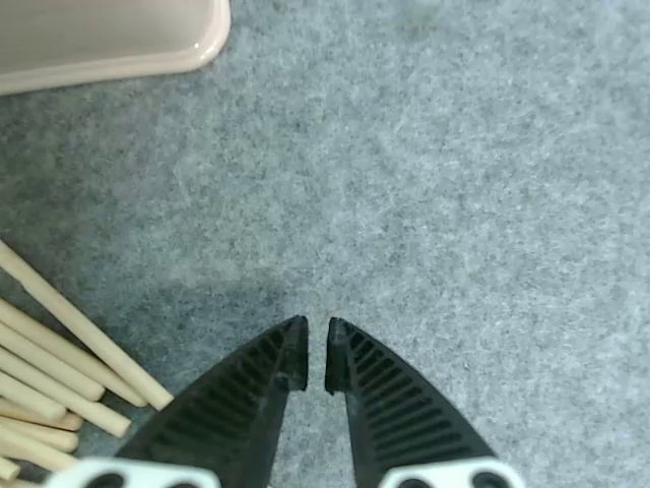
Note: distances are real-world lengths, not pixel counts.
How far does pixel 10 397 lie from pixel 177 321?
0.173 ft

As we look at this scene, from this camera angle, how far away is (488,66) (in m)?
0.15

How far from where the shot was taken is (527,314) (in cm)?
14.8

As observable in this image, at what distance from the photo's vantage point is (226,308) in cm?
14.6

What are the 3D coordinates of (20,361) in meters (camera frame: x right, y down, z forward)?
(-0.097, 0.036, 0.140)

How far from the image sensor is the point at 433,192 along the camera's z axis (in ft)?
0.50

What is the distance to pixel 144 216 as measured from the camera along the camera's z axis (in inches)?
5.84

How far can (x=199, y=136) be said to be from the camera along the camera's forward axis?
0.15m

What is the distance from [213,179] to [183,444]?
3.61 inches

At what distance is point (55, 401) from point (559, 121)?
183 millimetres

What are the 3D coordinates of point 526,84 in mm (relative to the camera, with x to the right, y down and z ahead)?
(64, -54, 155)

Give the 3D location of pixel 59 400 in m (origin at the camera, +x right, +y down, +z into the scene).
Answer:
(-0.084, 0.047, 0.139)

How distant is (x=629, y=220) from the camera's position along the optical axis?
0.497 feet

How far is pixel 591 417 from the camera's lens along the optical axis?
5.73 inches

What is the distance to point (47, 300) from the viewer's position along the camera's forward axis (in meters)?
0.14

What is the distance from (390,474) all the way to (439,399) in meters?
0.02

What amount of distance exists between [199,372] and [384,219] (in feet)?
0.25
